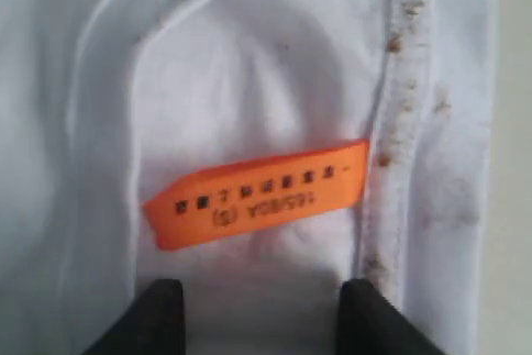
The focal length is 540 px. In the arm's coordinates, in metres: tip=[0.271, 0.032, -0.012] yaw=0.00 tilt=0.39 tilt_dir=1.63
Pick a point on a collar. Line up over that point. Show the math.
Collar: pixel (398, 125)
Going straight down, the gripper lands at: (265, 318)
Offset right in the picture ≈ 0.029 m
Offset up in the picture ≈ 0.044 m
Picture right, in the arm's axes = (cos(yaw), sin(yaw)) = (cos(0.00), sin(0.00)) = (1.000, 0.000)
Picture up, in the arm's axes = (-sin(yaw), cos(yaw)) = (0.000, 1.000)
Move = offset right · picture right + offset up · picture up = 0.029 · (1.000, 0.000) + 0.044 · (0.000, 1.000) = (0.029, 0.044) m
Target = tip + move = (0.271, 0.032) + (0.029, 0.044) = (0.300, 0.076) m
Length of the move = √(0.029² + 0.044²) = 0.053 m
Lined up before the move (within 0.02 m)? 0.053 ≥ 0.02, so no
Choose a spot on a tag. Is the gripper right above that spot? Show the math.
Tag: pixel (255, 193)
Going straight down, the gripper lands at: (265, 318)
Offset right in the picture ≈ -0.003 m
Offset up in the picture ≈ 0.028 m
Picture right, in the arm's axes = (cos(yaw), sin(yaw)) = (cos(0.00), sin(0.00)) = (1.000, 0.000)
Picture up, in the arm's axes = (-sin(yaw), cos(yaw)) = (0.000, 1.000)
Move = offset right · picture right + offset up · picture up = -0.003 · (1.000, 0.000) + 0.028 · (0.000, 1.000) = (-0.003, 0.028) m
Target = tip + move = (0.271, 0.032) + (-0.003, 0.028) = (0.268, 0.060) m
Length of the move = √((-0.003)² + 0.028²) = 0.028 m
Lined up (within 0.02 m)? 0.028 ≥ 0.02, so no
